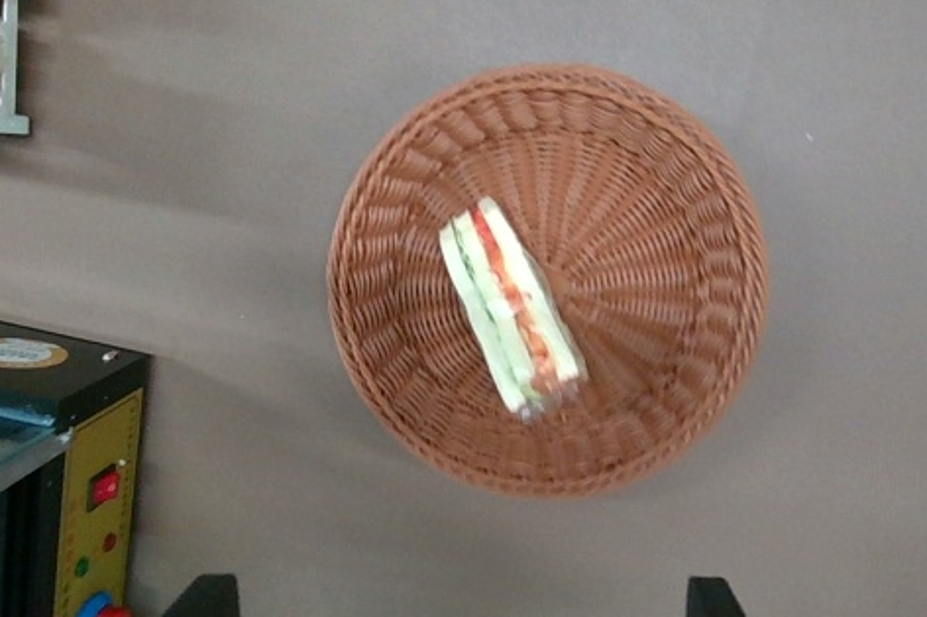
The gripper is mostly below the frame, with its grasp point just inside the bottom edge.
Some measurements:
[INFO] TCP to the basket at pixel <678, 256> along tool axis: 39.1 centimeters.
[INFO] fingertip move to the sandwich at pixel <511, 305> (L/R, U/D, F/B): Right by 0.5 centimeters, up by 2.4 centimeters, forward by 31.9 centimeters.
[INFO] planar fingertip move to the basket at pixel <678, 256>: Right by 12.3 centimeters, up by 5.1 centimeters.
